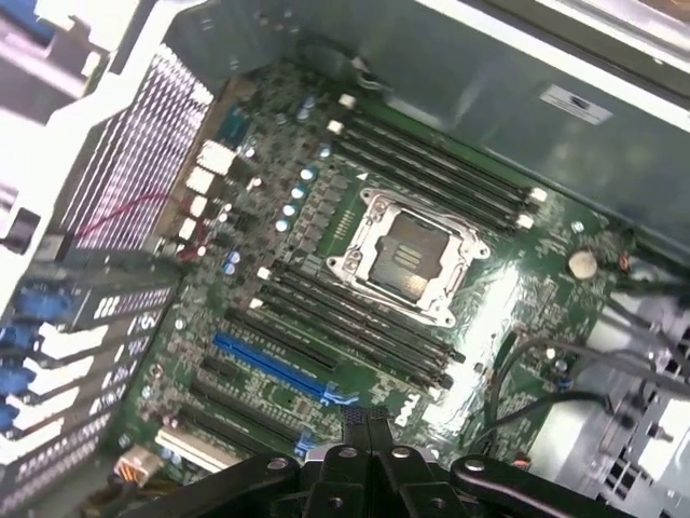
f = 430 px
<question>I'm wondering how far point (425, 66) is from point (54, 355). I need it in centimeters. Reply in plain English.</question>
<answer>The actual distance between point (54, 355) and point (425, 66) is close to 24.3 cm.</answer>
<question>Give the depth of point (290, 164) relative to the camera. I need it in centimeters. Reply in plain English.</question>
<answer>The camera is separated from point (290, 164) by 31.4 cm.</answer>
<question>Work out how far point (544, 203) is from the camera's viewpoint. I need it in centimeters. Reply in plain English.</question>
<answer>The distance between the lens and point (544, 203) is 30.6 cm.</answer>
<question>How far back from the lens is point (307, 408)? I need it in centimeters. Reply in plain English.</question>
<answer>From where the picture was taken, point (307, 408) is about 31.5 cm away.</answer>
<question>Could you figure out which of point (54, 355) and point (189, 248) is farther away? Reply in plain English.</question>
<answer>Of point (54, 355) and point (189, 248), the one sitting further away is point (189, 248).</answer>
<question>Now find how far point (307, 408) is from point (189, 248). I need it in centimeters. Reply in plain English.</question>
<answer>The real-world distance between point (189, 248) and point (307, 408) is approximately 14.8 cm.</answer>
<question>Guess how far point (425, 66) is from the lens. I need it in centimeters. Reply in plain English.</question>
<answer>The range from the camera to point (425, 66) is 22.4 cm.</answer>
